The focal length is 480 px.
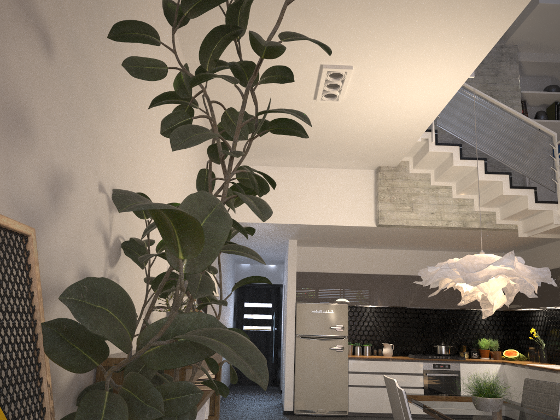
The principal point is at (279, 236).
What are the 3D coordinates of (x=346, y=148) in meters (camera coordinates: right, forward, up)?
(0.84, 6.07, 1.11)

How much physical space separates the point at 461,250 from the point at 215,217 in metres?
8.12

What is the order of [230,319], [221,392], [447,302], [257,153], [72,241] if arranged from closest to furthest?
[72,241] < [221,392] < [257,153] < [447,302] < [230,319]

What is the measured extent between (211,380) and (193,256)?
765 mm

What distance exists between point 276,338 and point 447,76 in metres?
7.90

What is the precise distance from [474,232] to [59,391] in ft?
20.4

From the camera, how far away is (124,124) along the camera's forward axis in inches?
100

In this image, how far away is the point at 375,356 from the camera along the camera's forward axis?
8.07m

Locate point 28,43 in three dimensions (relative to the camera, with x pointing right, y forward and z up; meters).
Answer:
(-0.79, 1.53, 0.61)

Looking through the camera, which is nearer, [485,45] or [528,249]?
[485,45]

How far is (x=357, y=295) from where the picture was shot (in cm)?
807

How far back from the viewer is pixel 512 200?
6196 millimetres

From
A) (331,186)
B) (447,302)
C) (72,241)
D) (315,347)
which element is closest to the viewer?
(72,241)

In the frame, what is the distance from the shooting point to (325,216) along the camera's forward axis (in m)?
6.73

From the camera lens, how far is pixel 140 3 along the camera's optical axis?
275 centimetres

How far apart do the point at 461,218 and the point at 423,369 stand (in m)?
2.57

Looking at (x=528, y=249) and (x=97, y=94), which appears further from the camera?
(x=528, y=249)

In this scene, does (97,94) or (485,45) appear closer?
(97,94)

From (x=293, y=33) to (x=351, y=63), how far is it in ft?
9.54

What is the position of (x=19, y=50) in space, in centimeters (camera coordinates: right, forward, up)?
(-79, 148, 57)

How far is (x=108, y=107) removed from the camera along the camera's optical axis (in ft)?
7.50

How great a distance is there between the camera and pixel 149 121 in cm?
303

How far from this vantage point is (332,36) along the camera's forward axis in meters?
3.75
